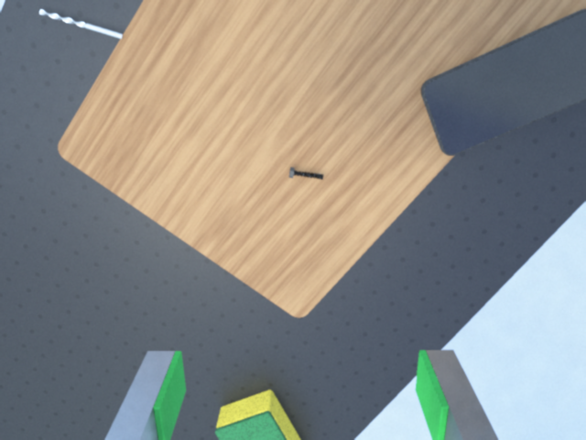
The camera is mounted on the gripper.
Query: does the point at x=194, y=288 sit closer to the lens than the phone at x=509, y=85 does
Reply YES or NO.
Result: NO.
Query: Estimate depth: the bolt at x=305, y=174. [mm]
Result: 441mm.
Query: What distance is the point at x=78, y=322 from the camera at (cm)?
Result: 51.8cm.
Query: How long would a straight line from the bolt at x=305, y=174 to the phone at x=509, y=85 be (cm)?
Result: 19.7cm.
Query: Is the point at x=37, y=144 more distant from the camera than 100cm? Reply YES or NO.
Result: NO.
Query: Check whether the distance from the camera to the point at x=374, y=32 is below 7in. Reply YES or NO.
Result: NO.
